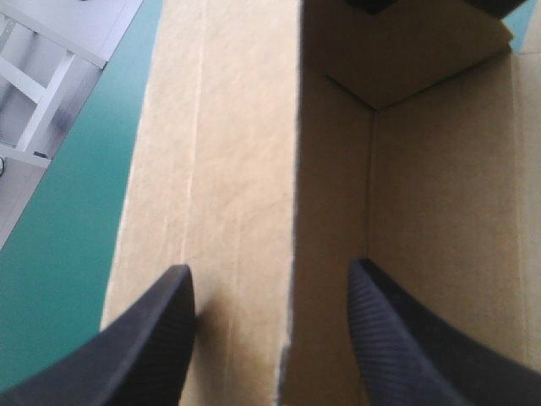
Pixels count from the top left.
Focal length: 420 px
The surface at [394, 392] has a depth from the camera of 8.4 cm.
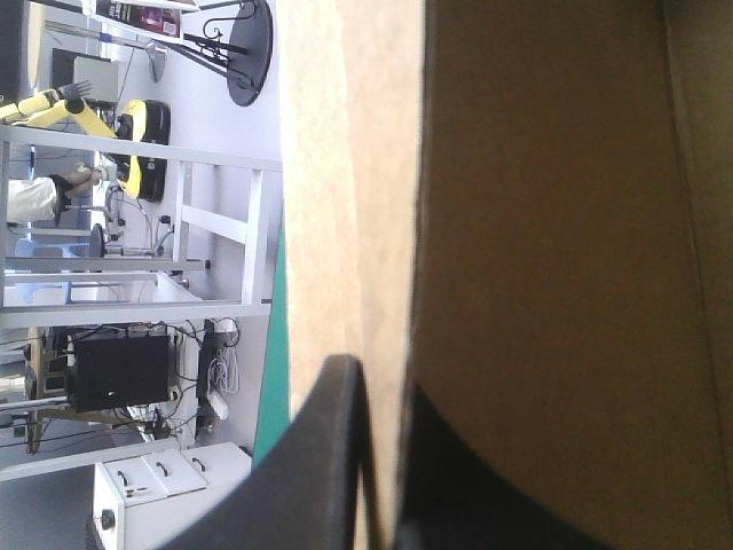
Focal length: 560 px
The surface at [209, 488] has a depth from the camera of 186.6 cm.
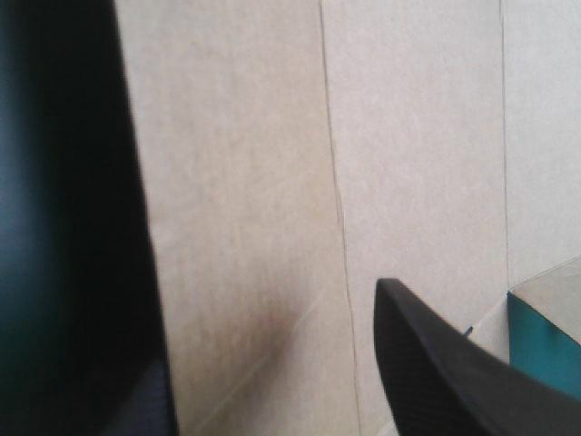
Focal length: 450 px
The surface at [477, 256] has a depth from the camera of 27.8 cm.
